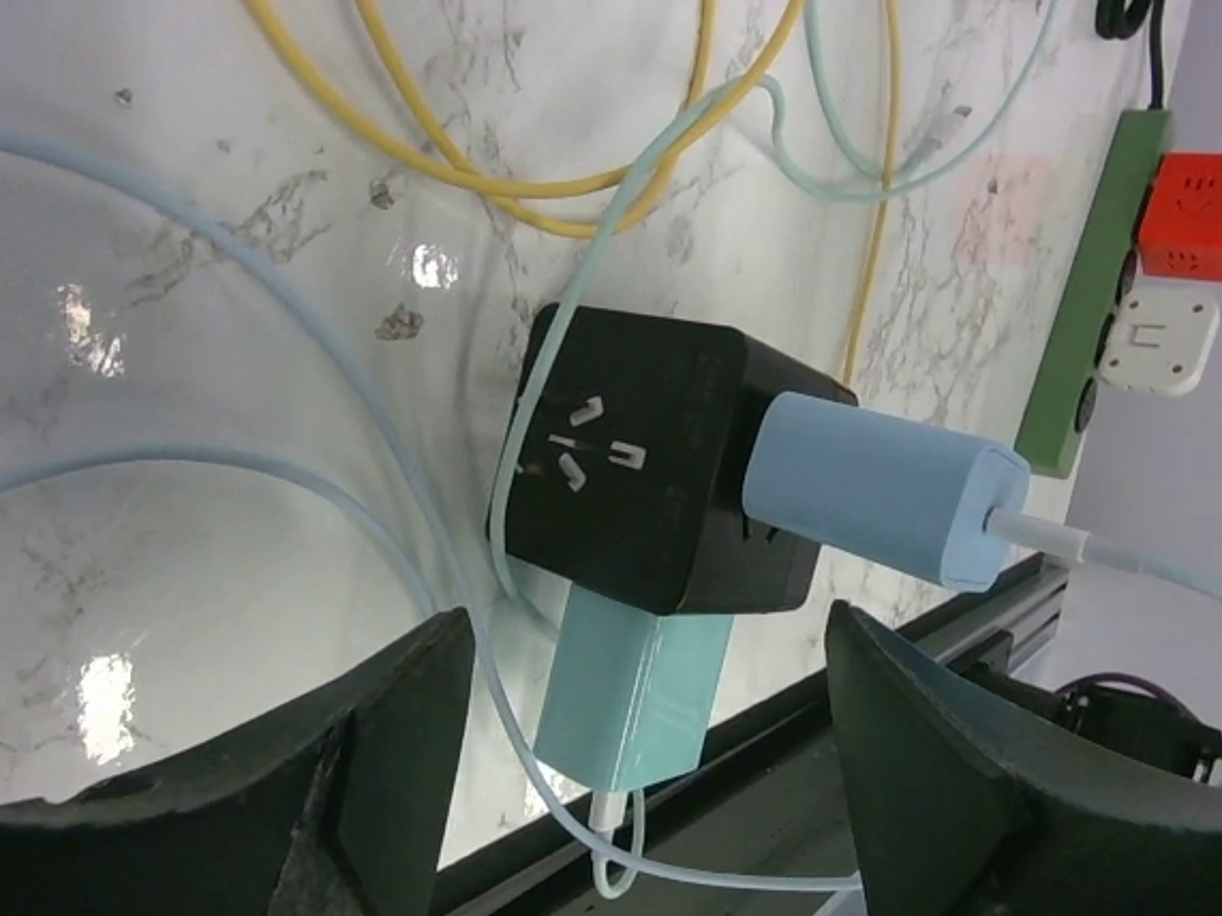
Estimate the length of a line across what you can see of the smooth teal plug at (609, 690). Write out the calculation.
True size ≈ 4.0 cm
Edge pixels: (551, 677), (710, 713)
Apparent size = sqrt((710 - 551)^2 + (713 - 677)^2) = 163 px
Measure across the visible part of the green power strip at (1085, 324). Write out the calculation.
True size ≈ 24.9 cm
Edge pixels: (1038, 473), (1153, 113)
Apparent size = sqrt((1153 - 1038)^2 + (473 - 113)^2) = 378 px
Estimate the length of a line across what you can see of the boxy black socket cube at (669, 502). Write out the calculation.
True size ≈ 5.8 cm
Edge pixels: (642, 607), (716, 326)
Apparent size = sqrt((716 - 642)^2 + (607 - 326)^2) = 291 px
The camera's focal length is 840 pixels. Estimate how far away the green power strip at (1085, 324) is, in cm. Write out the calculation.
Depth = focal length * true size / apparent size = 840 * 24.9 / 378 = 55.3 cm
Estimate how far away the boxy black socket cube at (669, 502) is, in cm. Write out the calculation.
Depth = focal length * true size / apparent size = 840 * 5.8 / 291 = 16.7 cm
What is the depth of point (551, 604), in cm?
22.7
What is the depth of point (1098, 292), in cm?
53.4
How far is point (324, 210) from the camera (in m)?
0.151
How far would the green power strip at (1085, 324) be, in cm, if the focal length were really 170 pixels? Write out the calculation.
Depth = focal length * true size / apparent size = 170 * 24.9 / 378 = 11.2 cm
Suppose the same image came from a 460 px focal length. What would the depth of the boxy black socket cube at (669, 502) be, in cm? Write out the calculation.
Depth = focal length * true size / apparent size = 460 * 5.8 / 291 = 9.2 cm
